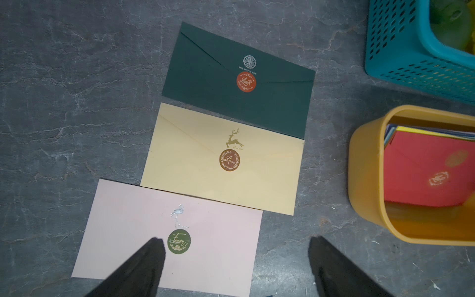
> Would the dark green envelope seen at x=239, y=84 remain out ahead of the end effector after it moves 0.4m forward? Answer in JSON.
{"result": false}
